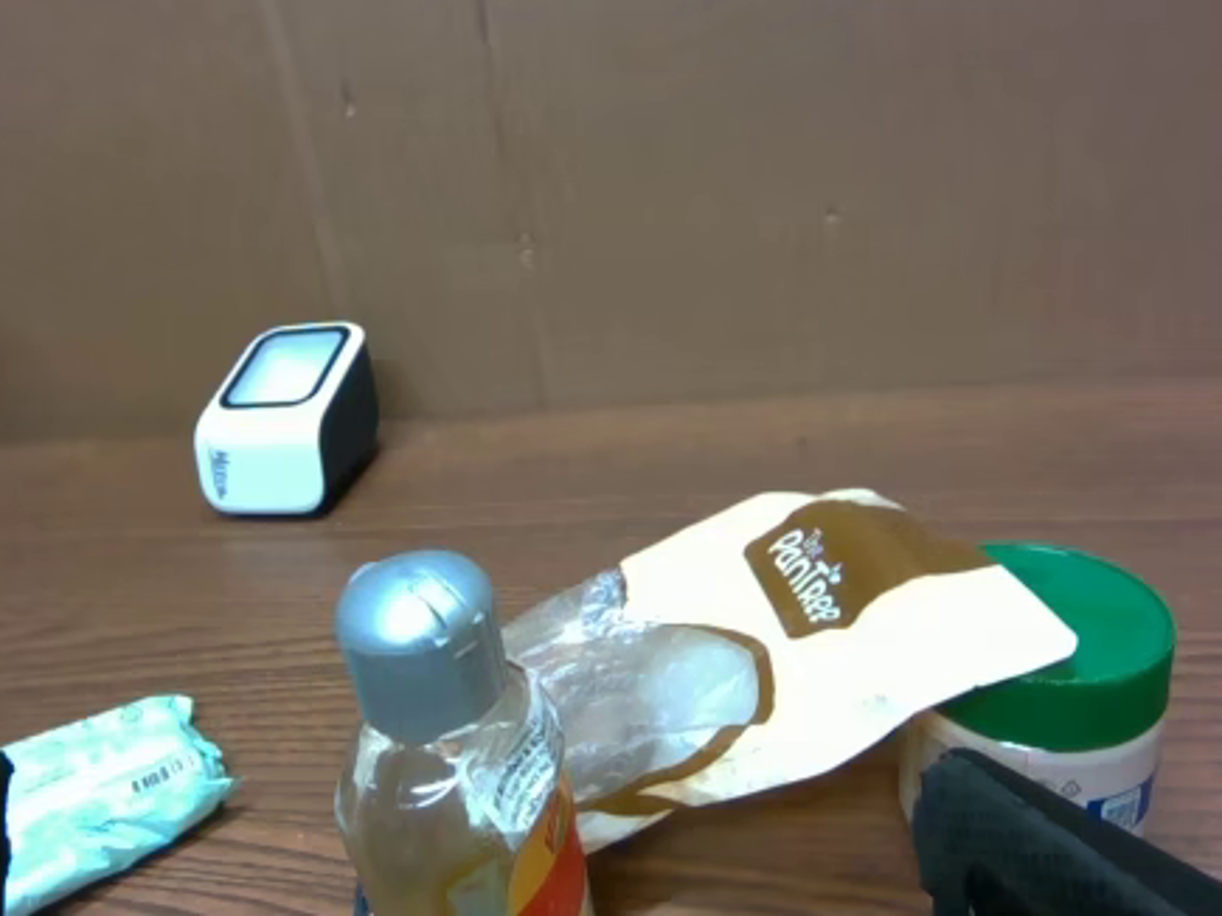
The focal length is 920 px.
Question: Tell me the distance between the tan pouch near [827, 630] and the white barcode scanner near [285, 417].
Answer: Close to 14.4 inches.

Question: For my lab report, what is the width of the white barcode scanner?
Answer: About 4.6 inches, judging by the image.

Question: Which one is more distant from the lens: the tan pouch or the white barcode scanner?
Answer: The white barcode scanner, I'd say.

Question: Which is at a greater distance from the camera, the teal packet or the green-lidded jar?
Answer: The teal packet is the farther one.

